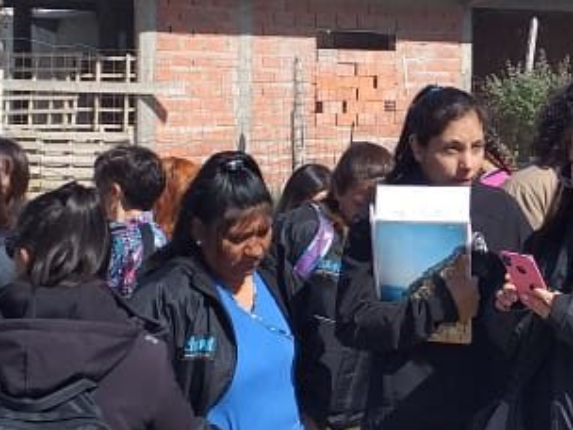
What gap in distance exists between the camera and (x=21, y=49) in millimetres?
23544

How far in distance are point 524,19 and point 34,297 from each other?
1918 cm

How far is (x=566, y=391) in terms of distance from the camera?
10.3 ft

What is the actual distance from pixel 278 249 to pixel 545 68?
1644cm

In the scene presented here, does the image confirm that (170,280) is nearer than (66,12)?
Yes

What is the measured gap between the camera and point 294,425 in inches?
142

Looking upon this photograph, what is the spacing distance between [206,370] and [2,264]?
979 millimetres

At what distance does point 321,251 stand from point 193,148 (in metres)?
13.5

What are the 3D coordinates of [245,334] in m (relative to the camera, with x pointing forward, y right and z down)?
(3.48, -0.10, 0.31)

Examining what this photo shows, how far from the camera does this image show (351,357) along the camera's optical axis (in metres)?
4.03

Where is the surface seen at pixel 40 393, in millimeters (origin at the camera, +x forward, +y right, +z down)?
(2756, -483, 354)

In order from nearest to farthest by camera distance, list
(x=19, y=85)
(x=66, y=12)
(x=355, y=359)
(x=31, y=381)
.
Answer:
(x=31, y=381) < (x=355, y=359) < (x=19, y=85) < (x=66, y=12)

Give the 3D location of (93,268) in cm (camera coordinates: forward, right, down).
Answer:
(306, -43, 12)

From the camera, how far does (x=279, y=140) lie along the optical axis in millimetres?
18022

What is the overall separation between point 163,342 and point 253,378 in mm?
448

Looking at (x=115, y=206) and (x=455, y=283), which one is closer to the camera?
(x=455, y=283)

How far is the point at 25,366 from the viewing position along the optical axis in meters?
2.74

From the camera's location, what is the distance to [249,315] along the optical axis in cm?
353

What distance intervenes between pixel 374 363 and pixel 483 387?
0.30 m

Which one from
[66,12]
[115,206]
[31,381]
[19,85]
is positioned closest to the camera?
[31,381]

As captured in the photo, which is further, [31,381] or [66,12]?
[66,12]

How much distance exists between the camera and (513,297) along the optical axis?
318 cm

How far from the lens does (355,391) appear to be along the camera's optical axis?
4.03 metres
